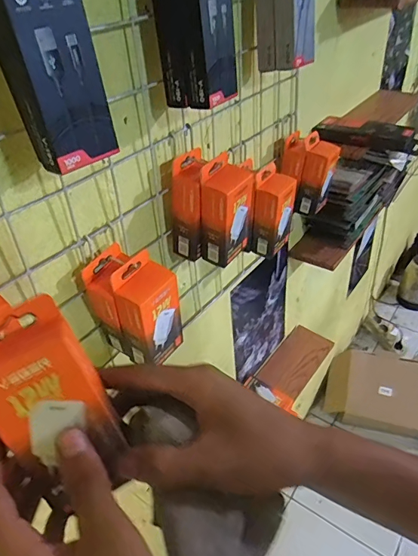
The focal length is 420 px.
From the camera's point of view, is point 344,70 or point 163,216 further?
point 344,70

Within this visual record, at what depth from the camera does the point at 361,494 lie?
275mm

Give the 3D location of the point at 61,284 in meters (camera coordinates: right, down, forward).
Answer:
(-0.146, 0.006, 0.421)

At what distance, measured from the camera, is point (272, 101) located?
0.64 metres

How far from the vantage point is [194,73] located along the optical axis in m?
0.39

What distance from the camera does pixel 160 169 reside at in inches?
19.56

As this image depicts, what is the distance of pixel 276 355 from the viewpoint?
101.7cm

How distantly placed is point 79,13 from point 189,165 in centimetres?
22.8

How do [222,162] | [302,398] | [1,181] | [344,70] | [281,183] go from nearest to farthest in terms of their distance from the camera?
[1,181], [222,162], [281,183], [344,70], [302,398]

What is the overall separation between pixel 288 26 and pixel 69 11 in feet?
1.02

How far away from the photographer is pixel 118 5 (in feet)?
1.23

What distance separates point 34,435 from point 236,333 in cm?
58.1

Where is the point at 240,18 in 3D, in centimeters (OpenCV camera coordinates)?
(3.8, -31.7, 51.7)

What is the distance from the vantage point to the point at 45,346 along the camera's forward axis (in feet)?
0.76

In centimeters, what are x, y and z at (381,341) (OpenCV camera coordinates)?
(69.3, 25.6, 170.6)

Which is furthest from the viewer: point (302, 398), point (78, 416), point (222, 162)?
point (302, 398)

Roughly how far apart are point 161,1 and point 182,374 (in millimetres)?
322

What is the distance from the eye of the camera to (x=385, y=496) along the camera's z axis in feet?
0.90

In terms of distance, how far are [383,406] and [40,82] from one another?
1.42 m

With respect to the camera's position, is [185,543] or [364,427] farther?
[364,427]

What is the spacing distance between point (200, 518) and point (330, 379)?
4.240ft

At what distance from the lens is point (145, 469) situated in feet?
0.81

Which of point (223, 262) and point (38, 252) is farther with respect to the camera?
point (223, 262)
